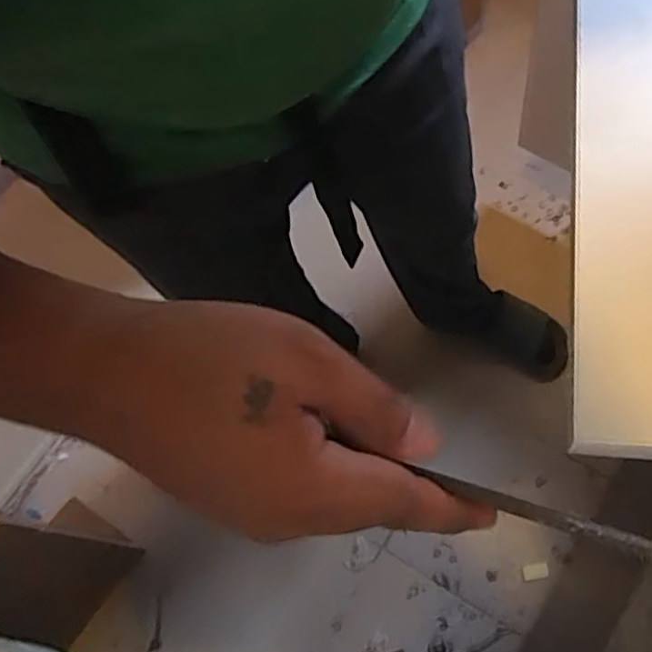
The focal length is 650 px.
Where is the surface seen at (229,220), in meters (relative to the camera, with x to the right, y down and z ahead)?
(-0.085, -0.098, 0.649)

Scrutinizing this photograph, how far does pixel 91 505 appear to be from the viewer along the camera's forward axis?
1237mm

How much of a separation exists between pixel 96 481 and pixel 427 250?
2.628ft

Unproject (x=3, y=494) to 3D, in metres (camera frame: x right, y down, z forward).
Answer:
(-0.553, 0.302, 1.233)

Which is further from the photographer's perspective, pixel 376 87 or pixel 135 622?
pixel 135 622

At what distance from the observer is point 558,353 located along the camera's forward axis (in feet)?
3.636

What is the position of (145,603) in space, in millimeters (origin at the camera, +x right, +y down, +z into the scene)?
(-300, 482, 1151)

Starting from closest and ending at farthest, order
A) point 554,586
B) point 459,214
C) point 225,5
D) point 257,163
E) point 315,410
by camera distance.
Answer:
1. point 315,410
2. point 225,5
3. point 257,163
4. point 459,214
5. point 554,586

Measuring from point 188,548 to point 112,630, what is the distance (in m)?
0.174

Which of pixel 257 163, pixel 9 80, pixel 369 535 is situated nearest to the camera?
pixel 9 80

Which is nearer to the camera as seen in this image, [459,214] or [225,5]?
[225,5]

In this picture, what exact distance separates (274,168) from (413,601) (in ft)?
2.591

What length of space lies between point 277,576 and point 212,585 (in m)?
0.115

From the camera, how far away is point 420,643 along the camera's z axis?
102.1 cm

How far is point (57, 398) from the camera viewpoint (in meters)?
0.237

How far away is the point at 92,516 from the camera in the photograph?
48.42 inches

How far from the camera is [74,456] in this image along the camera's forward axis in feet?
4.202

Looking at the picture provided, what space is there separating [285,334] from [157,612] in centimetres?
106.3

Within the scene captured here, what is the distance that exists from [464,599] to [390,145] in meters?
0.776

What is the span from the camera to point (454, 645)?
39.69 inches

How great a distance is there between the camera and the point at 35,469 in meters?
1.274

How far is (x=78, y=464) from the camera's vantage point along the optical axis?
1274mm
